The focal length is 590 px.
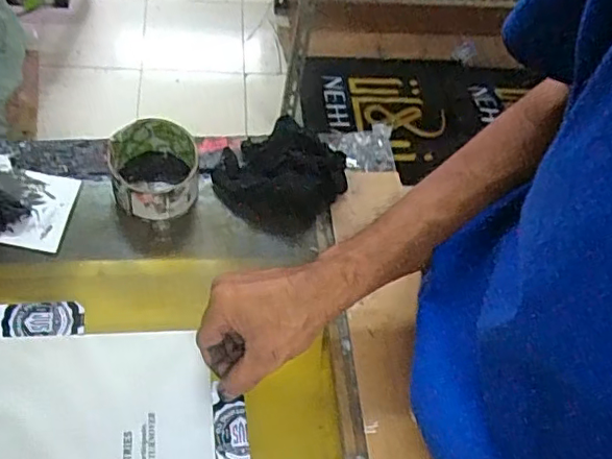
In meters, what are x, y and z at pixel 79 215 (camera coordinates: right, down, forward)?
(-0.206, -0.013, 0.519)

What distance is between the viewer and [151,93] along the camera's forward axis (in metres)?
1.672

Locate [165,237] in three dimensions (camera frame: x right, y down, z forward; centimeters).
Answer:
(-13.2, 0.7, 54.3)

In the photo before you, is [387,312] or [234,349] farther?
[387,312]

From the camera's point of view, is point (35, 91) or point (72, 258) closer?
point (72, 258)

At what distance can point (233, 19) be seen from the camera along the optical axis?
6.474ft

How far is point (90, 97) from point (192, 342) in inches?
51.36

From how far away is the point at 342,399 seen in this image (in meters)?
0.490

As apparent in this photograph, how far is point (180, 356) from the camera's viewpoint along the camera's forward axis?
1.543ft

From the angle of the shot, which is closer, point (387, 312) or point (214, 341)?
point (214, 341)

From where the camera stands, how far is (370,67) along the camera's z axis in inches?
69.64

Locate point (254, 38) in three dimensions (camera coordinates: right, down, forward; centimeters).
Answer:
(-15.4, -54.6, 175.6)

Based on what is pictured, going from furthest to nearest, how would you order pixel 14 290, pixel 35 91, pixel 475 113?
pixel 475 113
pixel 35 91
pixel 14 290

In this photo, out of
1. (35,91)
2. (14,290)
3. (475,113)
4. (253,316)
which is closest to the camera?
(253,316)

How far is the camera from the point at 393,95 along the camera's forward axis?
1727 millimetres

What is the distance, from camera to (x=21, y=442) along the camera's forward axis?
0.417 m

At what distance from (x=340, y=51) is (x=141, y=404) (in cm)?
153.4

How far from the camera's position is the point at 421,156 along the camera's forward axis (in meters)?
1.674

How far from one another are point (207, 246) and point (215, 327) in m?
0.137

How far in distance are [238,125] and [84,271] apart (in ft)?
4.318

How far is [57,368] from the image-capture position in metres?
0.448

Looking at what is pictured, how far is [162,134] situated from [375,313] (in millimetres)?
256

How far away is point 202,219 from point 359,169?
0.544 feet
